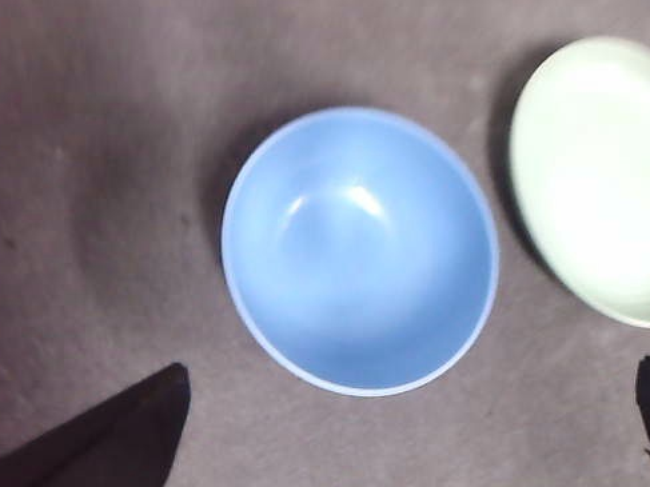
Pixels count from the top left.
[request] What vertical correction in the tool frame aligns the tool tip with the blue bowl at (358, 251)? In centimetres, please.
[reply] For the arm to point straight at the blue bowl at (358, 251), its up/down shift in the end effector's frame is 5.5 cm down.
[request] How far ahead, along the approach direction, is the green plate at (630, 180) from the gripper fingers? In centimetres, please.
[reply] 31.3 cm.
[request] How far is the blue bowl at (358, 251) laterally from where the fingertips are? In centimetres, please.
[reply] About 3.3 cm to the left.
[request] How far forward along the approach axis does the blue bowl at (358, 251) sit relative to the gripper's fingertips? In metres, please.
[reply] Roughly 0.202 m.
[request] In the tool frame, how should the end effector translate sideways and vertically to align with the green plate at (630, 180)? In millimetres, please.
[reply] You'd move 152 mm to the right and 46 mm down.
